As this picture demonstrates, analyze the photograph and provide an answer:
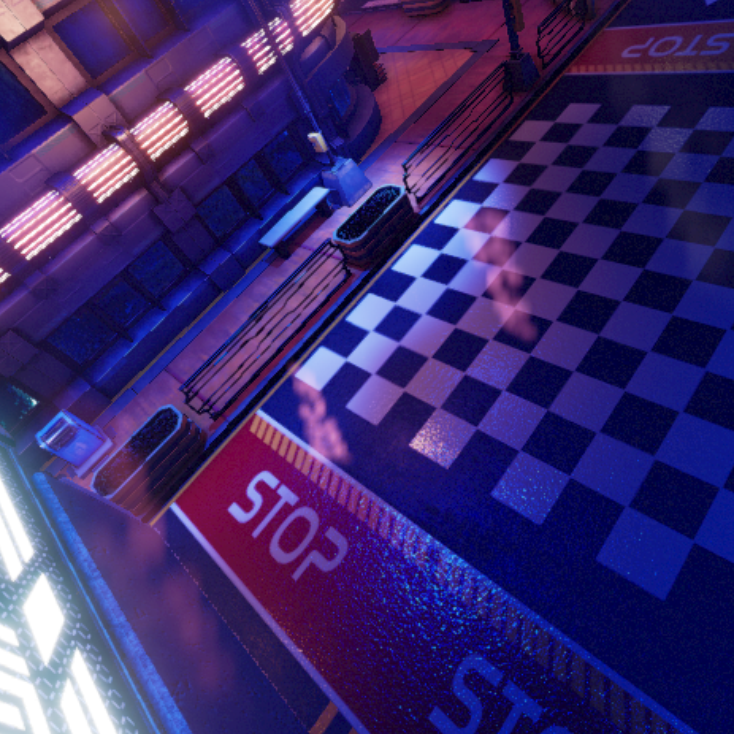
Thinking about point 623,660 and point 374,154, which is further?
point 374,154

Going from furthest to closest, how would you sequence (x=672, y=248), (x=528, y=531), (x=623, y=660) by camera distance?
(x=672, y=248) > (x=528, y=531) > (x=623, y=660)

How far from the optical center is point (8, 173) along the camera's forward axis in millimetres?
10727

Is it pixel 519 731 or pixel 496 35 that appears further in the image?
pixel 496 35

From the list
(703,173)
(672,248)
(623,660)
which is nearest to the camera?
(623,660)

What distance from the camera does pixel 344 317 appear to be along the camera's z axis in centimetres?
1240

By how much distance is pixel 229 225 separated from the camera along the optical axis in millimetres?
15082

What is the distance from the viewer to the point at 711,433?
24.4 ft

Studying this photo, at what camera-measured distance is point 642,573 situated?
677 centimetres

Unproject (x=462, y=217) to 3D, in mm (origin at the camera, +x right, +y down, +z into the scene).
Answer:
(2485, -3864, 12895)

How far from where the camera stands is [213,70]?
11.9 meters

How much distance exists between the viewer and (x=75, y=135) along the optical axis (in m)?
11.2

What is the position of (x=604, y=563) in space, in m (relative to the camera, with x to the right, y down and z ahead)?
(3.36, 2.76, 7.03)

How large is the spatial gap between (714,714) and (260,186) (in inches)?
599

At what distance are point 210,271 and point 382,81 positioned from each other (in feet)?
36.0

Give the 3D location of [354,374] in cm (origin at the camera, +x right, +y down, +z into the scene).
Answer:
(-25, 16, 1113)

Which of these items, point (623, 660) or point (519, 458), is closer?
point (623, 660)

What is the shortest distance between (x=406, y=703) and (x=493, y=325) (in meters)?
6.71

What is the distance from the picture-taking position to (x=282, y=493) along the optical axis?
32.9 feet

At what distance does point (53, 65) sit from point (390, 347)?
30.4ft

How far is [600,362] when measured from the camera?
29.1 feet

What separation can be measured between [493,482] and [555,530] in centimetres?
123

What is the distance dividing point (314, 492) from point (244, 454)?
7.01 feet
